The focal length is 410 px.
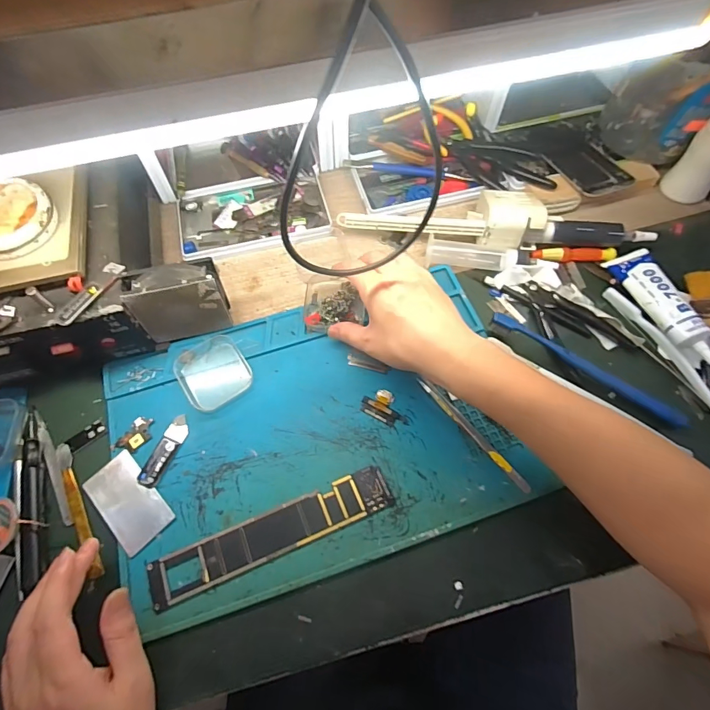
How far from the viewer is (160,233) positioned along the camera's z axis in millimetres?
473

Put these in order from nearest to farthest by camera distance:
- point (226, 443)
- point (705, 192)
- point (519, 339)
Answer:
point (226, 443)
point (519, 339)
point (705, 192)

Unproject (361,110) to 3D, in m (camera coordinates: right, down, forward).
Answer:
(0.006, -0.306, 0.512)

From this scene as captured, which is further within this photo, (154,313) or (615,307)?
(615,307)

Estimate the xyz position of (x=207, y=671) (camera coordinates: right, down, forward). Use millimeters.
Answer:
(-109, 231, 300)

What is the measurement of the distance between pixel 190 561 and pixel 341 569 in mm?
123

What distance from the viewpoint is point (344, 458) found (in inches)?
14.52

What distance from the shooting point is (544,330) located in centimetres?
42.5

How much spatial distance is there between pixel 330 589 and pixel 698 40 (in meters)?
0.461

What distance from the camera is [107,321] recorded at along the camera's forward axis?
0.341 meters

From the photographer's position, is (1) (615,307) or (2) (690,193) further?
(2) (690,193)

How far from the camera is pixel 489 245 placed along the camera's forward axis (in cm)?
45.4

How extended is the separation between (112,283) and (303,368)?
0.186 meters

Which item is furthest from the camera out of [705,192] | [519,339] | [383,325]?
[705,192]

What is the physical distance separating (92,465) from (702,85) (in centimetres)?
69.4

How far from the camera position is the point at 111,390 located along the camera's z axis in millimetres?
387

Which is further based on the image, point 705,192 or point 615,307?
point 705,192

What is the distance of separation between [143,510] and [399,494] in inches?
8.55

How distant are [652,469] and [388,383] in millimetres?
207

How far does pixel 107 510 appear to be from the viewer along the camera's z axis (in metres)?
0.341

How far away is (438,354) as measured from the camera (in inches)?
12.37

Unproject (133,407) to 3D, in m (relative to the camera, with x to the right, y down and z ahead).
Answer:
(-0.211, 0.050, 0.382)

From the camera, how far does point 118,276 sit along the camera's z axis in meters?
0.347
